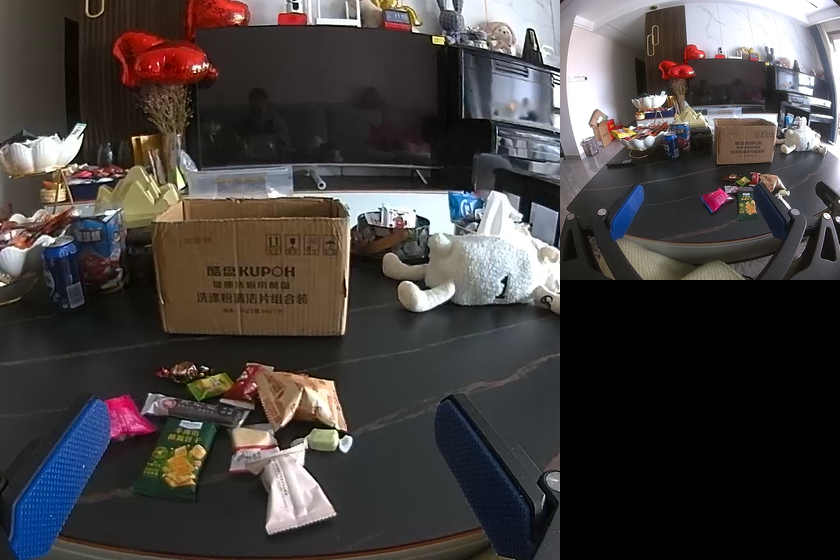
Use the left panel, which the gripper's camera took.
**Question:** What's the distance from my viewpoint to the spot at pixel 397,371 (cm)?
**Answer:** 42.9

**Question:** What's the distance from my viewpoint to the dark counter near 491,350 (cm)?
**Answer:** 45.5

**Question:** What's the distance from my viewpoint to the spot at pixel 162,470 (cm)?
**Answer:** 28.9

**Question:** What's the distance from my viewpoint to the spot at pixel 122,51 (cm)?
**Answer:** 158.6

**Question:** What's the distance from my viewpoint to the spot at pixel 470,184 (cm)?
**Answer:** 167.2

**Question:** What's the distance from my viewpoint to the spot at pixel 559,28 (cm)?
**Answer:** 163.3

